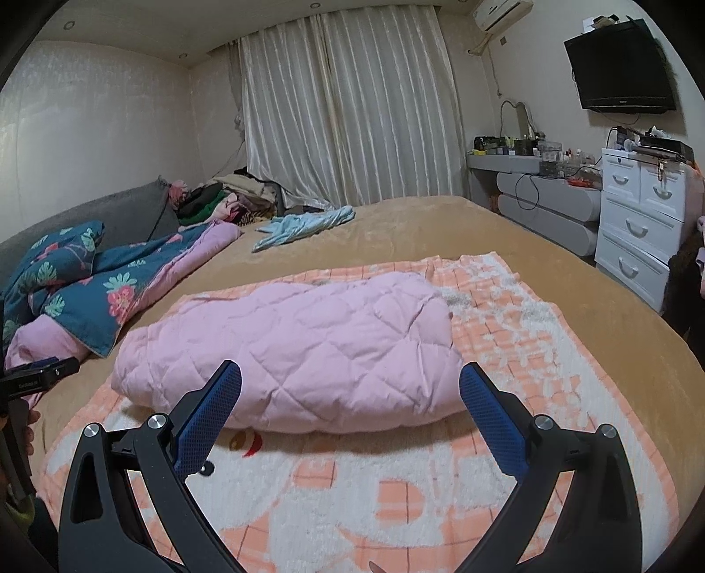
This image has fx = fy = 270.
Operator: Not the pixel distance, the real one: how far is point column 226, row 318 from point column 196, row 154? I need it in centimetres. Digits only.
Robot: 308.1
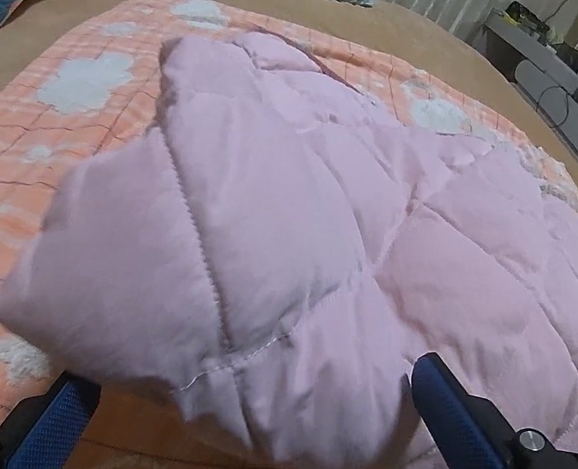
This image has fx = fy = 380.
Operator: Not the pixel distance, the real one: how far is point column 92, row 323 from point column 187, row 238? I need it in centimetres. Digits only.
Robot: 3.1
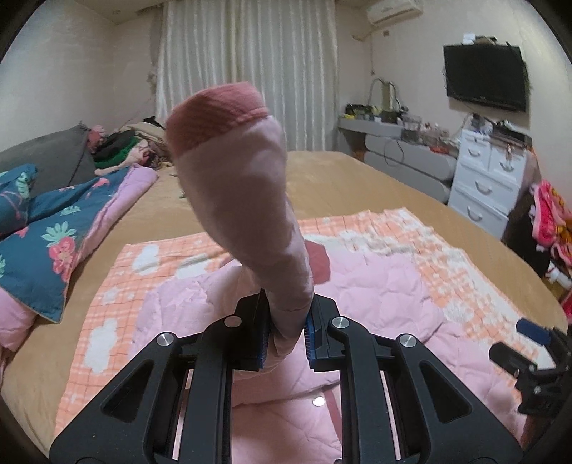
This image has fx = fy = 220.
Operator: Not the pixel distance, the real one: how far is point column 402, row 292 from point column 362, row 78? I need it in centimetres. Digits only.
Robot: 313.3
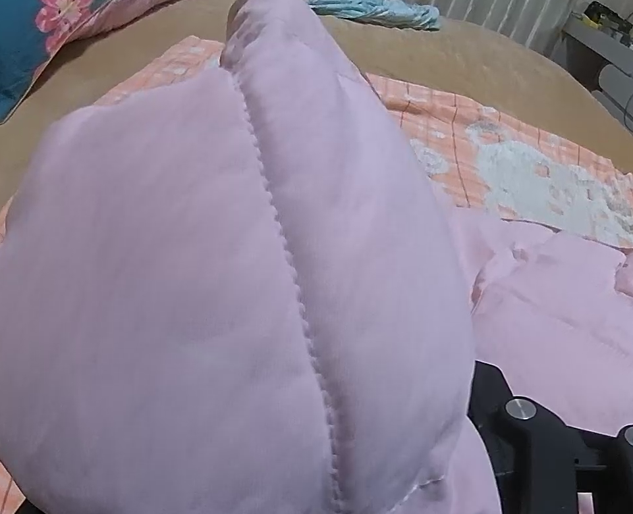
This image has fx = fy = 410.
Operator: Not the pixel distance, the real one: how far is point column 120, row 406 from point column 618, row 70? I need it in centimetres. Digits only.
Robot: 257.5
